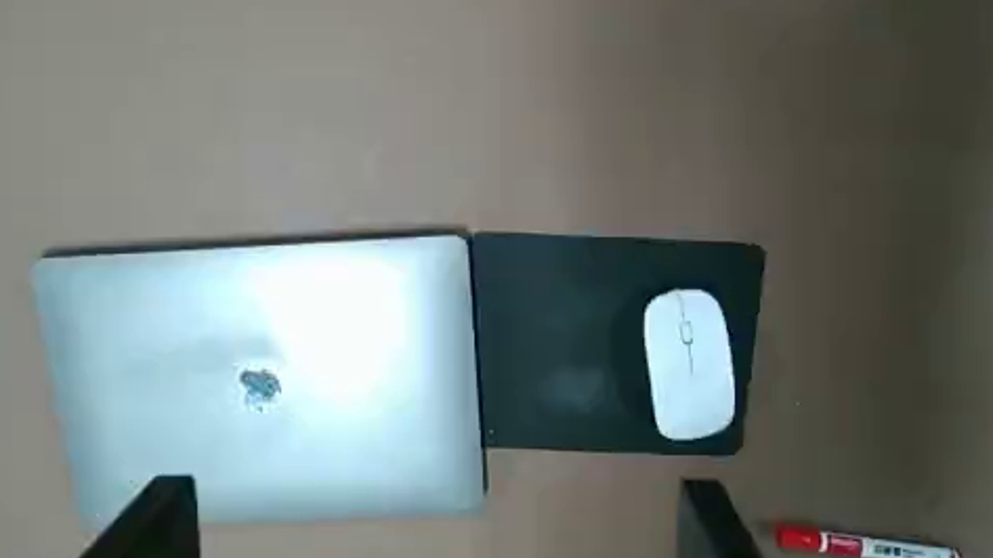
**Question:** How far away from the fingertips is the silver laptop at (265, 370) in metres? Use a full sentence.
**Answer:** From the fingertips, the distance to the silver laptop at (265, 370) comes to 0.450 m.

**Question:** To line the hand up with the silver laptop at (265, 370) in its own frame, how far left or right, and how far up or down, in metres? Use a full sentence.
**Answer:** Aligning the claw with the silver laptop at (265, 370) in gripper coordinates takes 0.155 m left and 0.106 m down.

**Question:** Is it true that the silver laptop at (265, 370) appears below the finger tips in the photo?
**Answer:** No.

